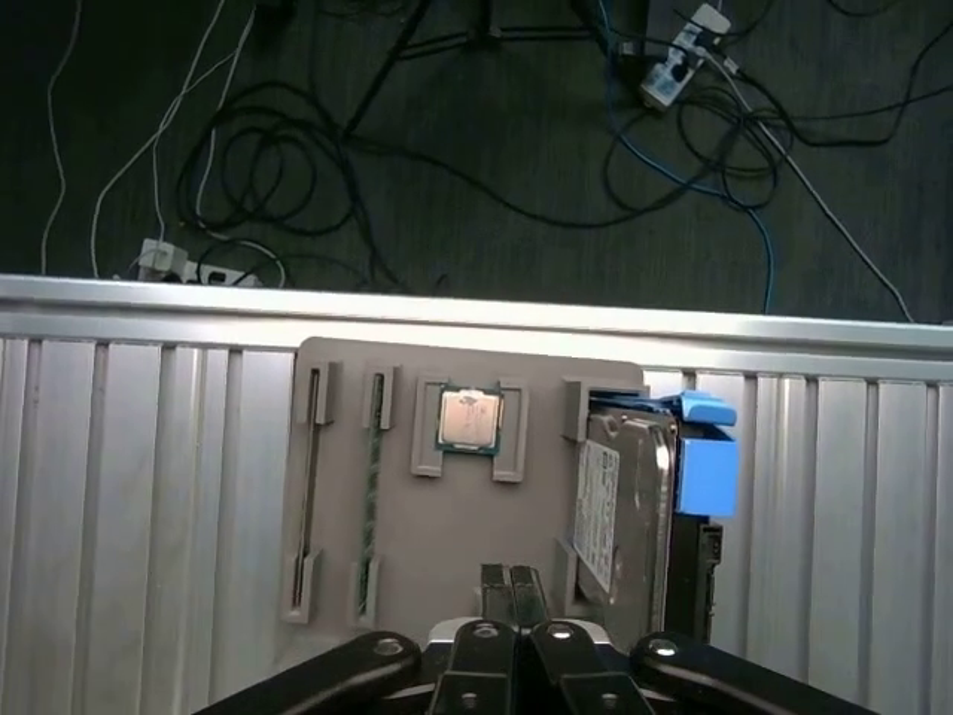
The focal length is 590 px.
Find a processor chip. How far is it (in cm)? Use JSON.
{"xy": [471, 413], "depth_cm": 33.8}
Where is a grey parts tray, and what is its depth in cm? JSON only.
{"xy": [395, 514], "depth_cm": 34.6}
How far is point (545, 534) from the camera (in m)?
0.348
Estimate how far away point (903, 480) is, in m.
0.367
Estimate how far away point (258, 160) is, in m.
1.189
